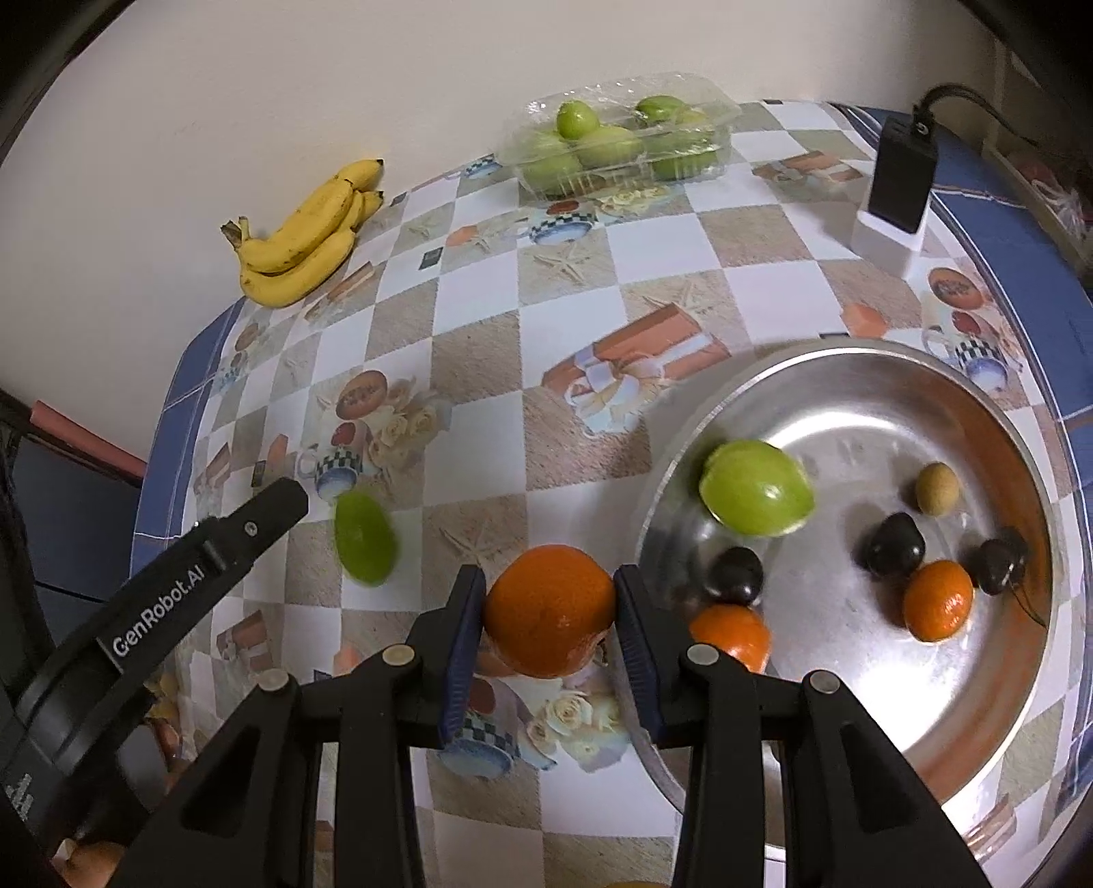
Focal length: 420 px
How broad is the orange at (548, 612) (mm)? Close to 33 mm.
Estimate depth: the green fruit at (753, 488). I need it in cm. Depth: 15.1 cm.
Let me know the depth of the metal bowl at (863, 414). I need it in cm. Roughly 16.5 cm from the viewpoint.
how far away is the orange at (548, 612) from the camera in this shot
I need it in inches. 4.1 in.
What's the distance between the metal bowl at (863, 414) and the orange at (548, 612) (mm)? approx 182 mm
